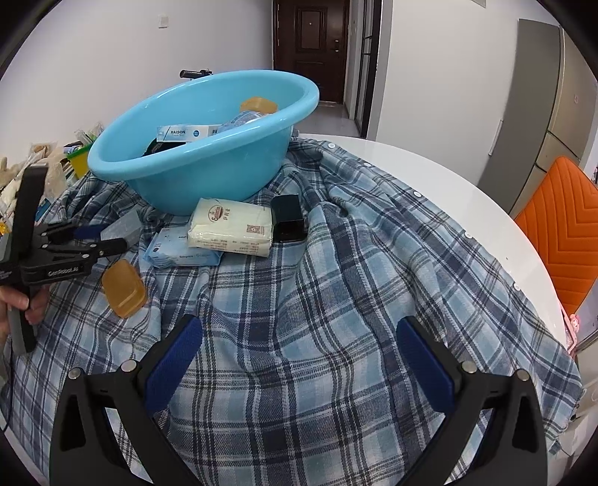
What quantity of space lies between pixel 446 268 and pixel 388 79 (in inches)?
53.91

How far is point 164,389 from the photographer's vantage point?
62mm

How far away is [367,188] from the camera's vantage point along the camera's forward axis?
28.0 cm

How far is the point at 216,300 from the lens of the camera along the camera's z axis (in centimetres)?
18.7

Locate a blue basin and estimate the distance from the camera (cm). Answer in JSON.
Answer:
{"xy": [209, 150], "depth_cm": 14.9}

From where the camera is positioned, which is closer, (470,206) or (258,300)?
(258,300)

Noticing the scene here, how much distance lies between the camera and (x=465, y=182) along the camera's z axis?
35.2cm

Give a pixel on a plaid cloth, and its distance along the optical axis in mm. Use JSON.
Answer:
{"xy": [336, 299], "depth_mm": 181}

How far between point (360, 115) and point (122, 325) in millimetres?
2880

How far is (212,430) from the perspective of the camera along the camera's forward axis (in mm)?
115

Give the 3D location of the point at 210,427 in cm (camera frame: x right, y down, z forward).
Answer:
(-6.0, 12.2, 11.6)

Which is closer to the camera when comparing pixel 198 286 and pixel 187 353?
pixel 187 353

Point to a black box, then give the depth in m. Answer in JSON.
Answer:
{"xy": [287, 222], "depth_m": 0.213}

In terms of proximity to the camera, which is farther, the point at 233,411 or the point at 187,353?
the point at 233,411

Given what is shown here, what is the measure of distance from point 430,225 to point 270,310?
217mm

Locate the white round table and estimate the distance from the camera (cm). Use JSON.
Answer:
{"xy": [467, 187], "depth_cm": 34.0}

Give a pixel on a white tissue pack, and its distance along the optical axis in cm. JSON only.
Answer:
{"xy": [232, 226], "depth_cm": 19.6}

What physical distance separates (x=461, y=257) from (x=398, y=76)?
4.463 feet

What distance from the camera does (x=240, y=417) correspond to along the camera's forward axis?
0.122 meters

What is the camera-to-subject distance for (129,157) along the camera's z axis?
0.249 metres

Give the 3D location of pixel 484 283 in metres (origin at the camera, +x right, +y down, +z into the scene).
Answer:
(0.216, 0.038, 0.197)

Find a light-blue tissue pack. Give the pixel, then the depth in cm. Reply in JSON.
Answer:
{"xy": [179, 251], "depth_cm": 19.4}

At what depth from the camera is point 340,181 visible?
11.32 inches
